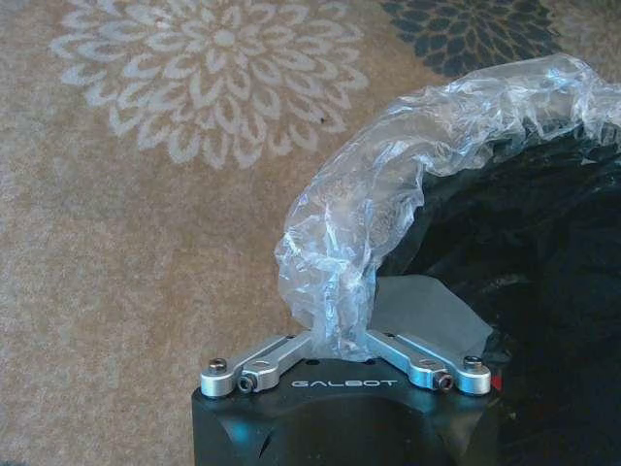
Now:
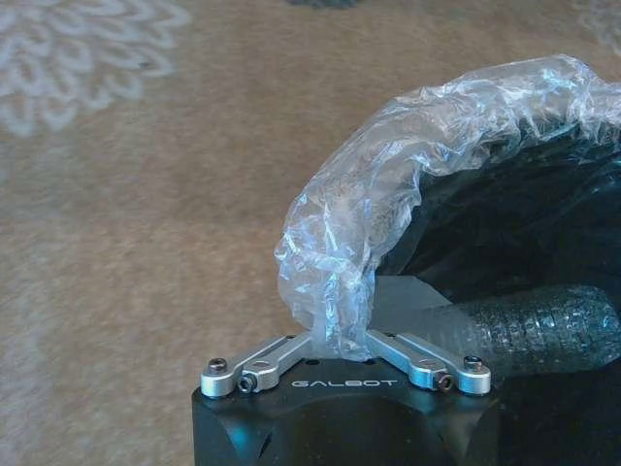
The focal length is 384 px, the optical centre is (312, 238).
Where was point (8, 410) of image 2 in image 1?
[170, 416]
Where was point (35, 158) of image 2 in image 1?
[222, 190]
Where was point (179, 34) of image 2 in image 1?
[355, 96]
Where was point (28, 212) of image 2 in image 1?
[210, 238]
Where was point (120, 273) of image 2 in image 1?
[276, 312]
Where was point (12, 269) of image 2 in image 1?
[190, 288]
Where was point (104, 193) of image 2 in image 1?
[273, 234]
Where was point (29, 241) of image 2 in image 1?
[207, 265]
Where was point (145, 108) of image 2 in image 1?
[318, 160]
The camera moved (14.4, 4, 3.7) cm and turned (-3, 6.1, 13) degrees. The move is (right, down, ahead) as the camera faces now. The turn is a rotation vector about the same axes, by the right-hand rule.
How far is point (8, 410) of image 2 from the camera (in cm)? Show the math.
In image 1: (170, 416)
Lens distortion: small
Without the rotation = (170, 416) rotated by (3, -6.1, -13) degrees = (169, 431)
Parallax in x = 169 - 8 = 161 px
Pixels from centre = 169 - 312 = -143 px
Depth = (focal length * move right - pixels from centre * move ahead) / parallax = (384 * 14.4 - (-143) * 3.7) / 161 = (5529.6 - (-529.1)) / 161 = 6058.7 / 161 = 37.6 cm
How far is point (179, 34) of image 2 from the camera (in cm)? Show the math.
In image 1: (355, 96)
Lens distortion: small
Without the rotation = (355, 96) rotated by (3, -6.1, -13) degrees = (279, 72)
Parallax in x = 279 - 179 = 100 px
Pixels from centre = 279 - 312 = -33 px
Depth = (focal length * move right - pixels from centre * move ahead) / parallax = (384 * 14.4 - (-33) * 3.7) / 100 = (5529.6 - (-122.1)) / 100 = 5651.7 / 100 = 56.5 cm
